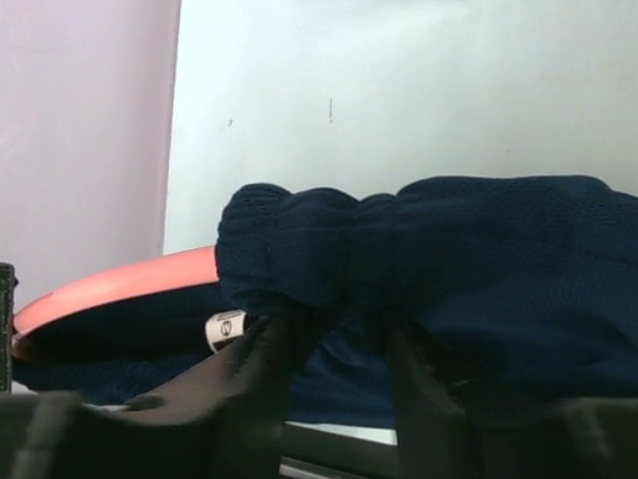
Prompt: Along the viewing direction, how far away is pixel <479, 126>?
A. 40.6 cm
B. 63.7 cm
Response: A.

Prompt: is pixel <636, 267> behind pixel <446, 390> depth-wise
A. Yes
B. No
Response: A.

Prompt: From the camera's point of view, is pixel <64, 170> or pixel <465, 59> farther away?
A. pixel <64, 170>
B. pixel <465, 59>
Response: A.

